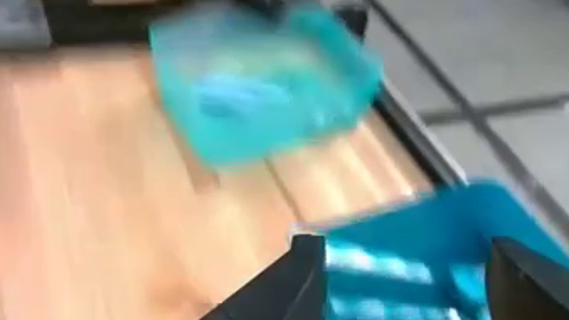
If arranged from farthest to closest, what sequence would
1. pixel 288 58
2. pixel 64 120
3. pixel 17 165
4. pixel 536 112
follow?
pixel 536 112
pixel 288 58
pixel 64 120
pixel 17 165

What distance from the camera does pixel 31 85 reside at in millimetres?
522

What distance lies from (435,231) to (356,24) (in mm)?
315

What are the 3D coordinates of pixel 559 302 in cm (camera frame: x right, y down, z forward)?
(3.8, 1.9, 7.0)

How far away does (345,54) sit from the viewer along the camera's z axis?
556 millimetres

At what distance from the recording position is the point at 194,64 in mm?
557

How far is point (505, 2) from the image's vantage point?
286.4 centimetres

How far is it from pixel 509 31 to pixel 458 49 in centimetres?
43.2

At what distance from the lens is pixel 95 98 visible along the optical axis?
522 millimetres

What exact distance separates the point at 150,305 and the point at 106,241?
0.207ft

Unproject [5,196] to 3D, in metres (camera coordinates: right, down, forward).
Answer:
(-0.199, 0.027, 0.431)

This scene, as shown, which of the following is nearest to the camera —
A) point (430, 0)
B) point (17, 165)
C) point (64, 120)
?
point (17, 165)

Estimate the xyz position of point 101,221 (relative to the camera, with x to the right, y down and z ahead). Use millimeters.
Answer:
(-131, 45, 426)

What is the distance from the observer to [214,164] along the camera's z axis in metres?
0.48

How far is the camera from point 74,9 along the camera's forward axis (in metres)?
0.59

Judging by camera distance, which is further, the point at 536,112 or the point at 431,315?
the point at 536,112

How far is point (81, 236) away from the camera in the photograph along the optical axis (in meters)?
0.41

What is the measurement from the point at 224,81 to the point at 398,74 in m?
1.73

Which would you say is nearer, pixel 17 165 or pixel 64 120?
pixel 17 165

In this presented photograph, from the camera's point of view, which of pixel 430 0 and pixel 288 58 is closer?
pixel 288 58

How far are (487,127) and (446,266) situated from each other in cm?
173.3

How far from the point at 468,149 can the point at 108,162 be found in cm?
165.6

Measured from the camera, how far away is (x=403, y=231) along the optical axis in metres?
0.41
